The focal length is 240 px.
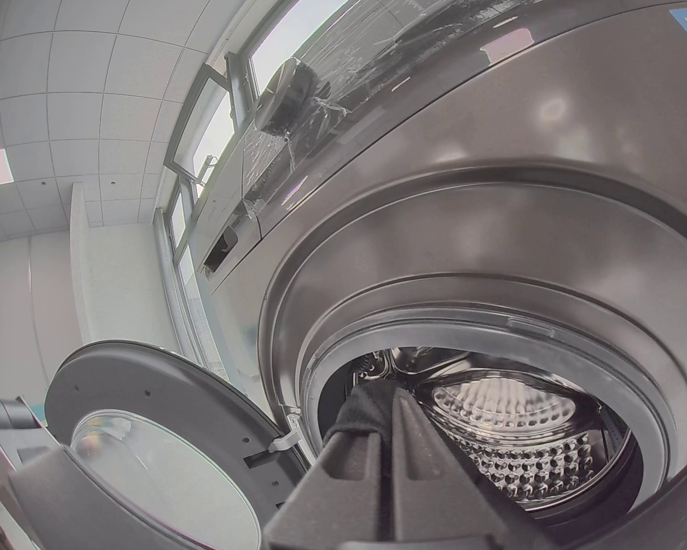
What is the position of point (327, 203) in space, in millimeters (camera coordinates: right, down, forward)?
(-10, -45, 145)

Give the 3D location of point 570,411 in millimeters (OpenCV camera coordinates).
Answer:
(392, 254, 265)

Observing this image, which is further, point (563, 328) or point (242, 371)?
point (242, 371)

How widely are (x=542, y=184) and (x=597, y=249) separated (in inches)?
1.43

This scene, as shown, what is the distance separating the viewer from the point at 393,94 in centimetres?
9.8

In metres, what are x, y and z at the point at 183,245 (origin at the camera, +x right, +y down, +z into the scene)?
(-2.068, -0.355, 2.768)

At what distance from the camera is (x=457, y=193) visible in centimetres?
9.7

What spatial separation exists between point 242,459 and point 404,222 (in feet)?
0.99

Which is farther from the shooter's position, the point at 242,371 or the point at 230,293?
the point at 242,371

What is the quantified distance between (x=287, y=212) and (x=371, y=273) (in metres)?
0.08

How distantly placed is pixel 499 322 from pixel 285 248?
15.4cm

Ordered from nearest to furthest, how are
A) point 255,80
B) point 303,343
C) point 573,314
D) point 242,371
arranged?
point 573,314 → point 303,343 → point 242,371 → point 255,80

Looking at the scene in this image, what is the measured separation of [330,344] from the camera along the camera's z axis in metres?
0.18

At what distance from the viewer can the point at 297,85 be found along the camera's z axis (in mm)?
131

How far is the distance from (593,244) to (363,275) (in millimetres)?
125

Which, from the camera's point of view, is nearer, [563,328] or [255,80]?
[563,328]

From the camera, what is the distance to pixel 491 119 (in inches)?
2.94

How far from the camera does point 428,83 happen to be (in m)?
0.09

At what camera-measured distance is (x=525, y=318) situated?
87mm

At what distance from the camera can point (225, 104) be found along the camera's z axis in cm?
167.1

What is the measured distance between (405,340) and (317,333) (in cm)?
8.5

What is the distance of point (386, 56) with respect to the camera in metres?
0.09

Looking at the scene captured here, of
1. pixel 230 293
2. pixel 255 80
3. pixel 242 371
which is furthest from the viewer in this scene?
pixel 255 80
